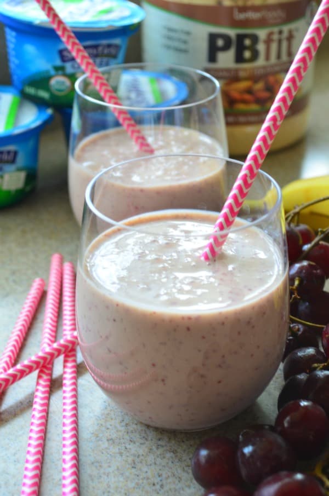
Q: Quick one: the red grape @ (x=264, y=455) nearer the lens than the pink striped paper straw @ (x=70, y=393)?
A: yes
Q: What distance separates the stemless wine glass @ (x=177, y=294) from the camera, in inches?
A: about 16 inches
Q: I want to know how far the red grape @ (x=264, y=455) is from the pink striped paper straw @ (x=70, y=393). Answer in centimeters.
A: about 11 centimeters
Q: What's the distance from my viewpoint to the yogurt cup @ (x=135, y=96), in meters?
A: about 0.69 meters
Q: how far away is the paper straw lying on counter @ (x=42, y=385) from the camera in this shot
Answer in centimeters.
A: about 47 centimeters
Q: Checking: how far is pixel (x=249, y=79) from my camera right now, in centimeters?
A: about 70 centimeters
